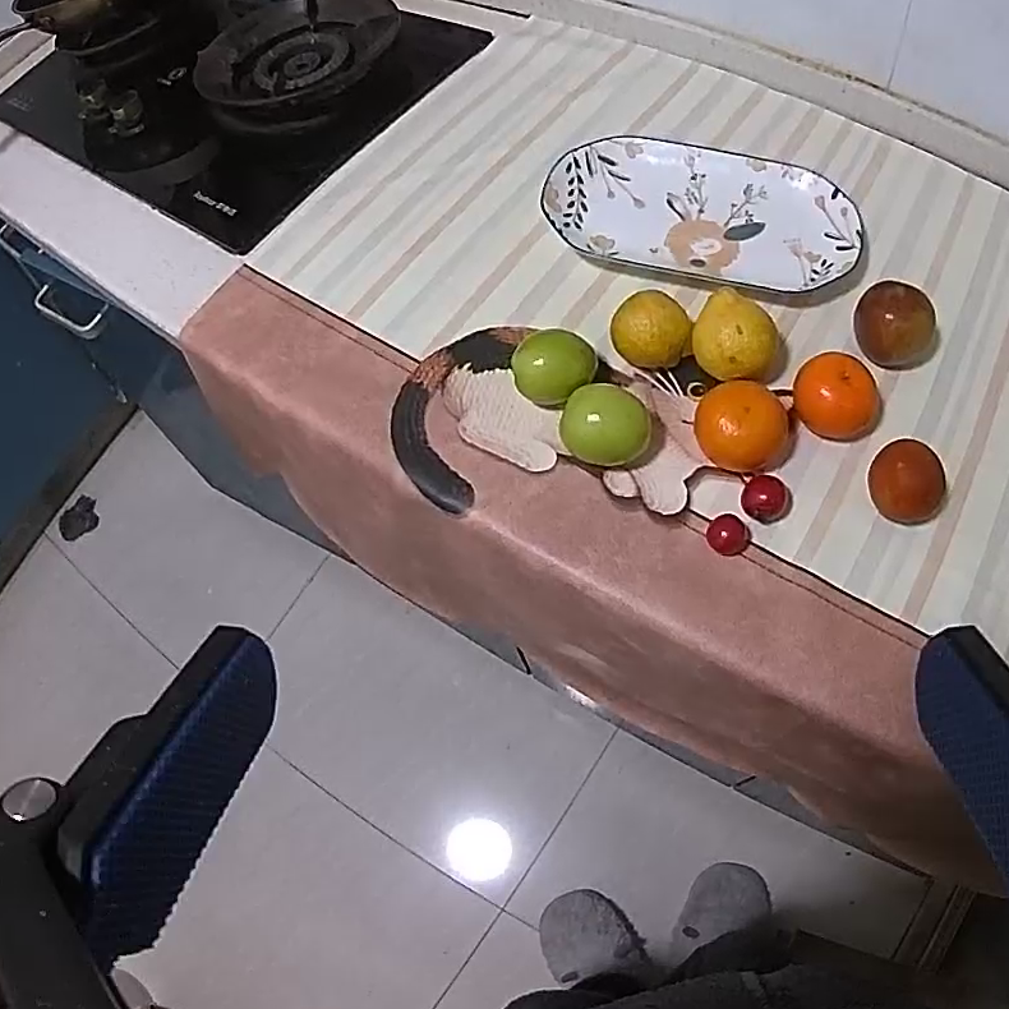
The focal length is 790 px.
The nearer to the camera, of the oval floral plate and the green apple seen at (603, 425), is the green apple.
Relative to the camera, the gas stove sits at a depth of 75.6 cm.
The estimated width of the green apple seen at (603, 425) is 5.9 cm.
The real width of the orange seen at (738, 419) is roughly 6.3 cm.
